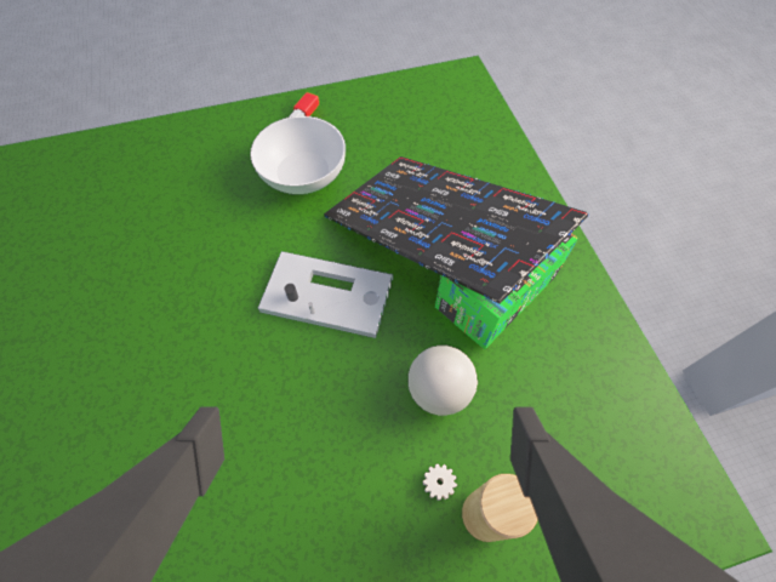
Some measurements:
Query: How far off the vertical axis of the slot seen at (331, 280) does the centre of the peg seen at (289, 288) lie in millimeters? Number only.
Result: 40
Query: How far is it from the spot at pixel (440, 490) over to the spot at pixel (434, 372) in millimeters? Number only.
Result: 93
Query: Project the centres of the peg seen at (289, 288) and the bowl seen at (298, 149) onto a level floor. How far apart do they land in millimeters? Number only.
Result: 163
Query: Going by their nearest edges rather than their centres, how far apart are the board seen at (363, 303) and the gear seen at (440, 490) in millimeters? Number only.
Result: 125
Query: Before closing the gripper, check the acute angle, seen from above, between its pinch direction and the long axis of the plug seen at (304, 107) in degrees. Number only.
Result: 63
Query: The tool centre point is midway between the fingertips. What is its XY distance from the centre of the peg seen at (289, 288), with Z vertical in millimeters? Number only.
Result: 202
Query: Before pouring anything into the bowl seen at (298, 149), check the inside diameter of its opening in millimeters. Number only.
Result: 97
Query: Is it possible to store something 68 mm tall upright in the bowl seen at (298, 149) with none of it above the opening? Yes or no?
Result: no
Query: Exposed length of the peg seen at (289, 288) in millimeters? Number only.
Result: 18
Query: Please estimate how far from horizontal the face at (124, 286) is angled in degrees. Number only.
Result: 0
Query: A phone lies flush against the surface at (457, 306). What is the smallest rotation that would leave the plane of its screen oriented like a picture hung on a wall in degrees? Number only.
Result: 0
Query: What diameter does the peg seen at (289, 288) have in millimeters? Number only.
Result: 11
